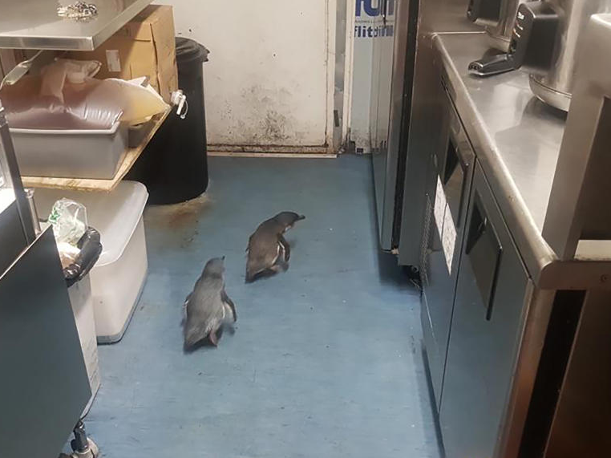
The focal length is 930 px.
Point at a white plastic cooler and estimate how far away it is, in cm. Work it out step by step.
Position in the image: (116, 252)
Edge pixels: (105, 192), (119, 338)
Apparent size = √((119 - 105)² + (338 - 192)²) = 147 px
Actual size ≈ 46.9 cm
Depth = focal length × actual size / apparent size = 930 × 46.9 / 147 = 296.7 cm
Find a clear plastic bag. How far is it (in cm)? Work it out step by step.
Position in the image: (64, 98)
Edge pixels: (2, 101), (123, 96)
Apparent size = √((123 - 2)² + (101 - 96)²) = 121 px
Actual size ≈ 36.1 cm
Depth = focal length × actual size / apparent size = 930 × 36.1 / 121 = 277.5 cm
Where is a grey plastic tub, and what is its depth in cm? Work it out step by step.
Position in the image: (70, 151)
Edge pixels: (15, 152), (126, 150)
Apparent size = √((126 - 15)² + (152 - 150)²) = 111 px
Actual size ≈ 32.1 cm
Depth = focal length × actual size / apparent size = 930 × 32.1 / 111 = 268.9 cm
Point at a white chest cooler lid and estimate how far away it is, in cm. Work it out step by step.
Position in the image: (104, 213)
Edge pixels: (34, 196), (139, 221)
Apparent size = √((139 - 34)² + (221 - 196)²) = 108 px
Actual size ≈ 34.6 cm
Depth = focal length × actual size / apparent size = 930 × 34.6 / 108 = 297.9 cm
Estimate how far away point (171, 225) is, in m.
3.617
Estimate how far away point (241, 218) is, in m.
3.648
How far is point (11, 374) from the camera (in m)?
2.154
